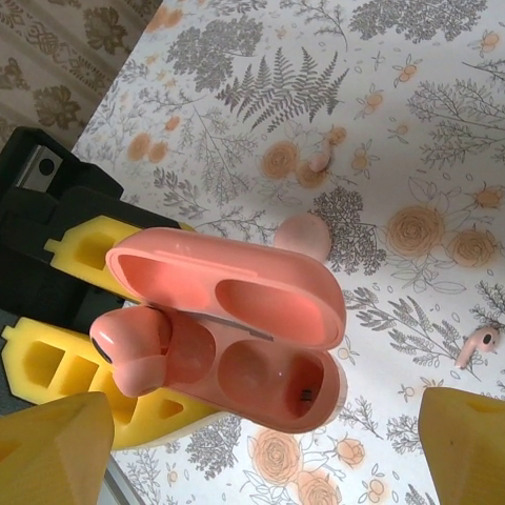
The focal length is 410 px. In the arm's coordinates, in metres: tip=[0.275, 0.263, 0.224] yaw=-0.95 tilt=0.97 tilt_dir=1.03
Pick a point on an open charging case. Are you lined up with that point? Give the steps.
Open charging case: pixel (268, 352)
Where the gripper would land if lowered straight down: (267, 408)
Offset right in the image ≈ 0.001 m
Offset up in the image ≈ 0.013 m
Image right, in the arm's axes = (cos(yaw), sin(yaw)) = (cos(-0.95), sin(-0.95)) = (0.582, -0.813)
Image up, in the arm's axes = (-sin(yaw), cos(yaw)) = (0.813, 0.582)
Move = offset right × image right + offset up × image up = 0.001 × (0.582, -0.813) + 0.013 × (0.813, 0.582) = (0.011, 0.007) m
New position = tip + move = (0.275, 0.263) + (0.011, 0.007) = (0.286, 0.270) m
Distance to move = √(0.011² + 0.007²) = 0.013 m
Lined up (within 0.02 m)? 0.013 < 0.02, so yes
